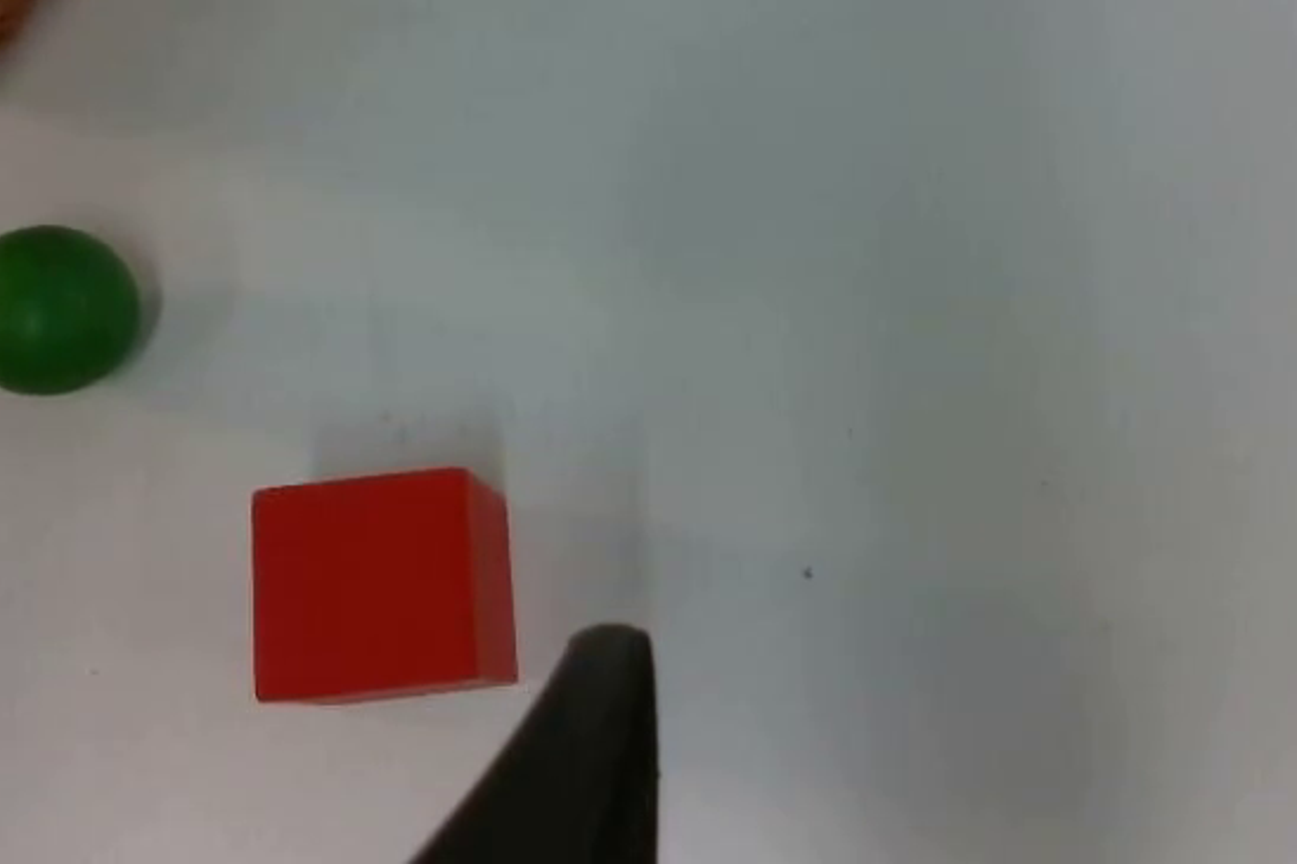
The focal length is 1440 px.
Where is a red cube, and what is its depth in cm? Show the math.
Position in the image: (379, 574)
Opposite edges: (254, 593), (509, 576)
Span in the image = sqrt((509 - 254)**2 + (593 - 576)**2) = 256 px
Physical span ~ 6.3 cm
Depth = focal length * physical span / span in the image = 1440 * 6.3 / 256 = 35.4 cm
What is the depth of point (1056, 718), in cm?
35.9
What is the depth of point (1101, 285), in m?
0.391
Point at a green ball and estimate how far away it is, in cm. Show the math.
Position in the image: (48, 294)
Opposite edges: (50, 228), (50, 394)
Span in the image = 394 - 228 = 166 px
Physical span ~ 4.2 cm
Depth = focal length * physical span / span in the image = 1440 * 4.2 / 166 = 36.4 cm
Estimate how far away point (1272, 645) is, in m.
0.362
